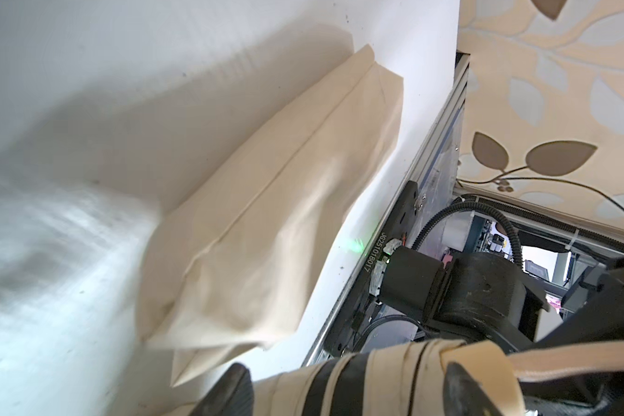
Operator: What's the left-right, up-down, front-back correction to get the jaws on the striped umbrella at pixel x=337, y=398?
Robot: To bring the fingertips to the striped umbrella at pixel x=337, y=398, the gripper must move 0.2 in to the left, 1.1 in down and 0.5 in forward.
